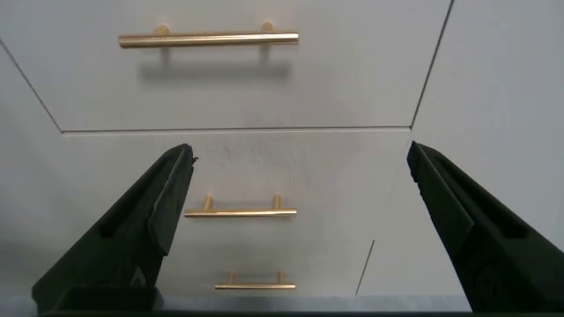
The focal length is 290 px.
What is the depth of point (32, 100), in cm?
31.1
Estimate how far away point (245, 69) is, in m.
0.296
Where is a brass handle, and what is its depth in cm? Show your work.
Location: (163, 39)
Edge pixels: (119, 38), (298, 32)
Size in pixels = √((298 − 119)² + (38 − 32)²) = 179 px
Actual size ≈ 15.0 cm
Distance from the camera = focal length × actual size / size in pixels = 290 × 15.0 / 179 = 24.3 cm
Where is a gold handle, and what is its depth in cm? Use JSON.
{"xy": [275, 211], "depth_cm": 42.9}
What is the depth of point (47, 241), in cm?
51.6
